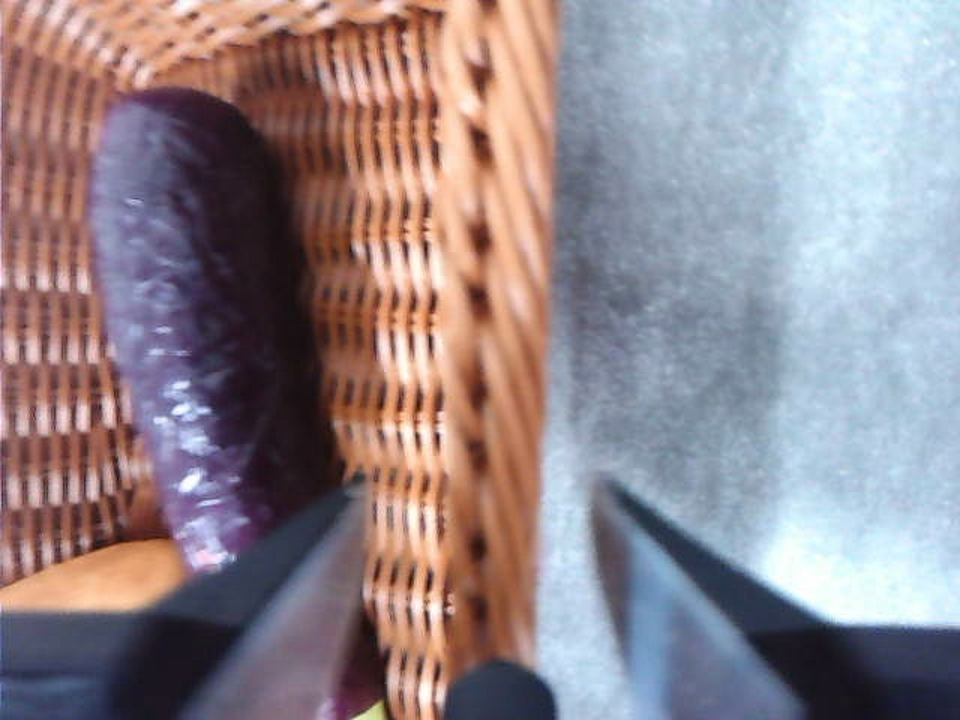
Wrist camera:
Input: How far in front of the tool tip does the brown wicker basket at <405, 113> sit along the approach axis, ignoring sideways offset (metres)? Reply in plain English.
Output: To be level with the brown wicker basket, the gripper must still advance 0.041 m.
Input: You're looking through the wrist camera. How would you move to aim straight at the dark purple eggplant at <198, 255> (metres)? Reply in plain English.
Output: For the TCP to aim directly at the dark purple eggplant at <198, 255>, the required in-plane correction is 0.060 m to the left and 0.042 m up.
Input: For the next grasp on the brown wicker basket, shift left or shift right? Reply in plain English.
Output: The brown wicker basket is positioned to the gripper's left.
Input: What is the vertical displacement of the brown wicker basket from the gripper axis in the gripper's own frame (metres)? Reply in plain English.
Output: In the eye-in-hand camera, the up/down gap between the gripper's aim and the brown wicker basket is 0.069 m up.
Input: Determine the axial distance between the fingertips and the dark purple eggplant at <198, 255>. Report lengths in metres. Reply in plain English.
Output: The dark purple eggplant at <198, 255> lies ahead of the gripper tips, along the gripper axis, by 0.023 m.
